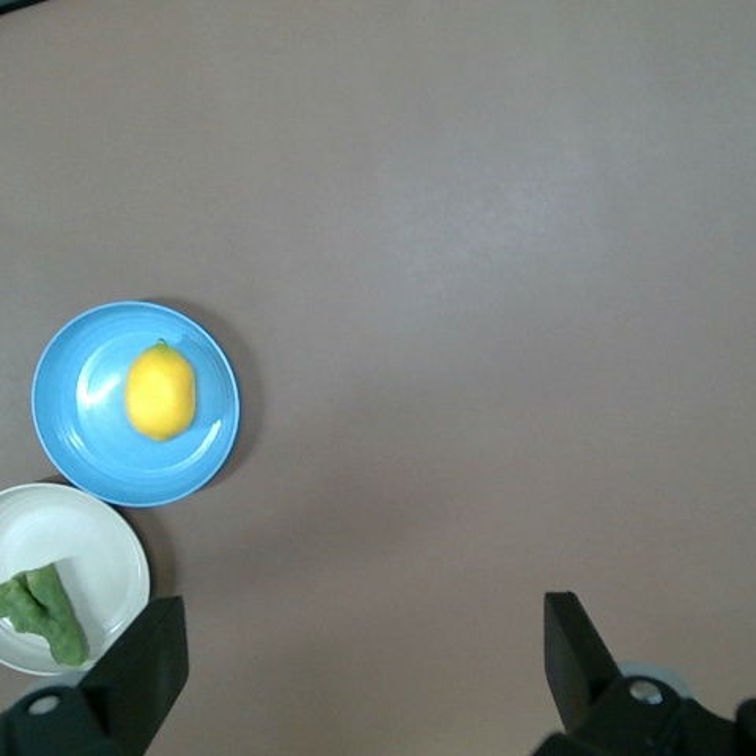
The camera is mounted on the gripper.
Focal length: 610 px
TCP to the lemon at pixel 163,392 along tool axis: 38 cm
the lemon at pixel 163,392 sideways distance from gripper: left 20 cm
